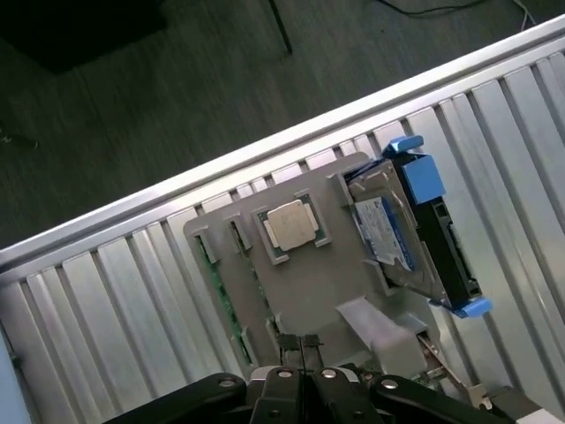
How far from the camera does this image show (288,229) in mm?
348

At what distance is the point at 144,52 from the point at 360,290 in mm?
1216

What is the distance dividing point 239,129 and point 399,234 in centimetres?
104.2

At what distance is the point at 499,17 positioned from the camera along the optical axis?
127.1cm

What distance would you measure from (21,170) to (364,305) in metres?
1.311

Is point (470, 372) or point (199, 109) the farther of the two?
point (199, 109)

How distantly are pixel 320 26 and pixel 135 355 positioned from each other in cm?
124.5

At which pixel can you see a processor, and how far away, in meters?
[290,226], 0.348 meters

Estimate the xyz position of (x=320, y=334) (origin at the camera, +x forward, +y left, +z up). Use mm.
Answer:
(358, -40, -122)

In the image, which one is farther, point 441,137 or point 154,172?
point 154,172

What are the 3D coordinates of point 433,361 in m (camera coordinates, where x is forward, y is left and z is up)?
(0.293, -0.129, -0.124)

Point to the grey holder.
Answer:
(309, 291)

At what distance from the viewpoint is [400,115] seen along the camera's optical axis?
37.7 cm

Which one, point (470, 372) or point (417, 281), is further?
point (470, 372)

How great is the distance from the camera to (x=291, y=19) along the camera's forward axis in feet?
4.071

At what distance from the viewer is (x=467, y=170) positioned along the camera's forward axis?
378 millimetres

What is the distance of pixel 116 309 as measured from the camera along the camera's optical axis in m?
0.364

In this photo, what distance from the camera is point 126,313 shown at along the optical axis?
363mm

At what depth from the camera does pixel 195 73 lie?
1.218 meters
